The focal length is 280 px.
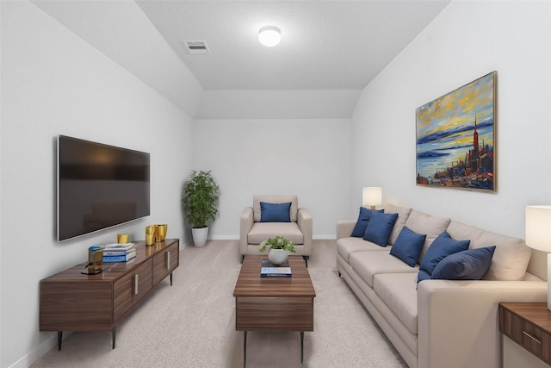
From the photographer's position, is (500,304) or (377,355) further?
(377,355)

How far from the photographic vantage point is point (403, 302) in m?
1.92

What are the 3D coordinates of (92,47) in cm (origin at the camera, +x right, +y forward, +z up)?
(-174, 269, 129)

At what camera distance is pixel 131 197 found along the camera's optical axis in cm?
328

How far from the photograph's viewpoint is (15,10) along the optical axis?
188 cm

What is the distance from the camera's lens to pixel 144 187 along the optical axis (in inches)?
142

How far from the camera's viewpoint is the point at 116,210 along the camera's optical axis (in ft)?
9.79

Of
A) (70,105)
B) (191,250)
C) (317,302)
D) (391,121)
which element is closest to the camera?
(70,105)

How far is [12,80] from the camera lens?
1858 millimetres

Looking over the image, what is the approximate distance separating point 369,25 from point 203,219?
4.13 m

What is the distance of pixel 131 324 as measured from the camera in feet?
8.35

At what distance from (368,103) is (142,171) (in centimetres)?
380

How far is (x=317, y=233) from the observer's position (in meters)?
6.09

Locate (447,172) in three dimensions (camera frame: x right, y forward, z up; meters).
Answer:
(1.69, 2.79, 0.11)

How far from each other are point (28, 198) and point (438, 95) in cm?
369

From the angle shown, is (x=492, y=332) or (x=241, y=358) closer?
(x=492, y=332)

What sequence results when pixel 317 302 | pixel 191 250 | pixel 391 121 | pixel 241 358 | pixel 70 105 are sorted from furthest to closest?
pixel 191 250 → pixel 391 121 → pixel 317 302 → pixel 70 105 → pixel 241 358

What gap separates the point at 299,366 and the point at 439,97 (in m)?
2.77

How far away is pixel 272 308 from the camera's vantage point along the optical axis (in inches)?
79.8

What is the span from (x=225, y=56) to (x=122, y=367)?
3571mm

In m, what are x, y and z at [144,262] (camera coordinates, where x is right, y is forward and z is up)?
(-1.24, 2.67, -0.74)

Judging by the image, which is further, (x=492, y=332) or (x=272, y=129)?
(x=272, y=129)

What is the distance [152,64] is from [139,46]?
1.47 ft
